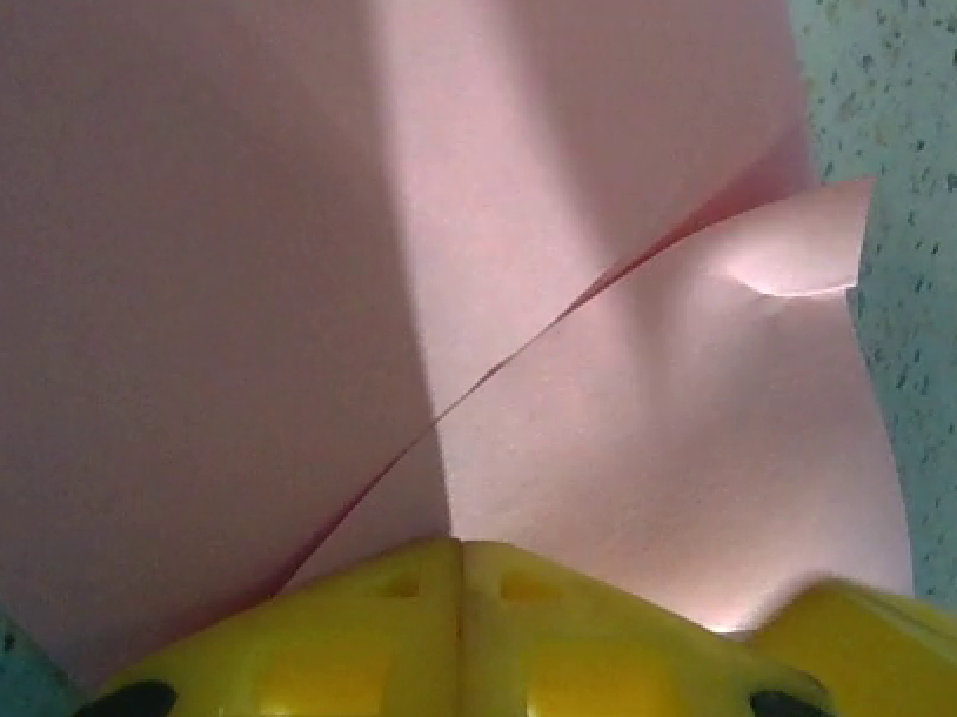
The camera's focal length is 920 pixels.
the move, not forward, that aims the claw at the paper seen at 196,69, in inches? Answer in JSON. Positive means right and down.
Answer:
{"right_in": -0.8, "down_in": -2.1}
